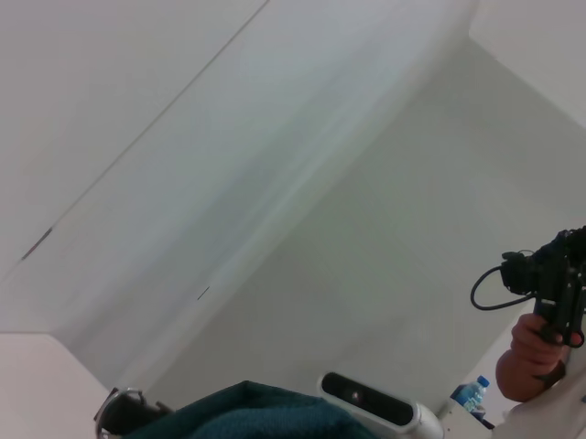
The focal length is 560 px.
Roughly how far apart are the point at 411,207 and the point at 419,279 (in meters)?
0.228

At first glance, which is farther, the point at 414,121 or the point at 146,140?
the point at 414,121

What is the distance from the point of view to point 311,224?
1.735m

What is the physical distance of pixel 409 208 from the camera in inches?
69.36

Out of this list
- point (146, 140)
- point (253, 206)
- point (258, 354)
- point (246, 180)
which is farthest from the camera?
point (258, 354)

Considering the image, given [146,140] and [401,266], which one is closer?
[146,140]

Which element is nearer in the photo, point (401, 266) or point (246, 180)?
point (246, 180)

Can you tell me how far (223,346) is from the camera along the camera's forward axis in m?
1.676

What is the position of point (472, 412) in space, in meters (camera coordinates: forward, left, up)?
(1.693, -0.555, -0.573)

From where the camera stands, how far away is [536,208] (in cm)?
178.2

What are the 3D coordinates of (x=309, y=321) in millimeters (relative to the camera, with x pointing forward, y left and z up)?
(1700, -66, -304)

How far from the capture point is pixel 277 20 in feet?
2.201

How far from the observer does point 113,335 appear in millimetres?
1003

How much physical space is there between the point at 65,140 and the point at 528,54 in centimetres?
165.3

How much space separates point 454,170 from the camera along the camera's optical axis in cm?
178.9

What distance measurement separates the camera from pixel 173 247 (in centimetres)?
93.2

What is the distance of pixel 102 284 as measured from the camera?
0.799 metres

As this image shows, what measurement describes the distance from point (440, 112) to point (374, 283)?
596 mm

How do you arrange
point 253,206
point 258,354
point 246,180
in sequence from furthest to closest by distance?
point 258,354 → point 253,206 → point 246,180

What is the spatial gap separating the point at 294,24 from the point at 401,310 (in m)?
1.184

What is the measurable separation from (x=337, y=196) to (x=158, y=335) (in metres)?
0.742

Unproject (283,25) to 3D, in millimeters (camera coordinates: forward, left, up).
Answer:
(690, 5, 243)

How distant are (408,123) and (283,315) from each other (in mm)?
734
